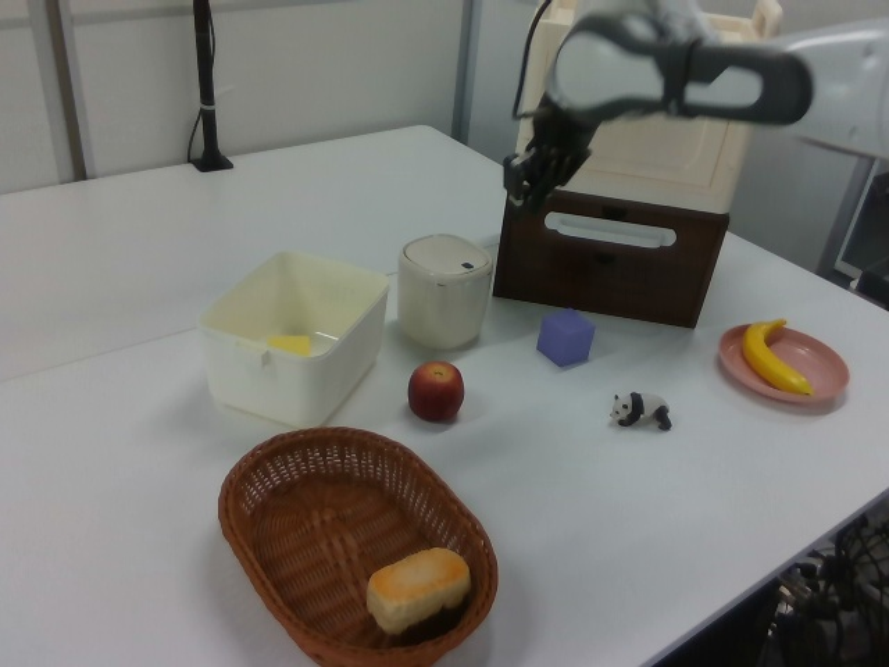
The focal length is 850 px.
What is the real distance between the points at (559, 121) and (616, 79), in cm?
19.9
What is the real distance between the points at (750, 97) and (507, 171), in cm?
37.2
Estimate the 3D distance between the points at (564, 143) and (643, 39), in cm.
21.0
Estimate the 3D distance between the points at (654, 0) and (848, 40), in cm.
23.3
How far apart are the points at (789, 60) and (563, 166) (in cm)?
39.5
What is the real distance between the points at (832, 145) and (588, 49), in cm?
23.1
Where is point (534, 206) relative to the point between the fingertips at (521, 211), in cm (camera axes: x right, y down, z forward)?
1.6, -0.7, -0.2
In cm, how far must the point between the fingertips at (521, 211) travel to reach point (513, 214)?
2.8
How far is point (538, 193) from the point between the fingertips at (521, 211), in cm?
3.3
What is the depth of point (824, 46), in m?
0.659
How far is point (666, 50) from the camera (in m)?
0.729
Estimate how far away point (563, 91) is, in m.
0.809
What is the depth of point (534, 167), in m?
1.018
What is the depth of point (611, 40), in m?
0.767
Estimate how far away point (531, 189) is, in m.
1.051
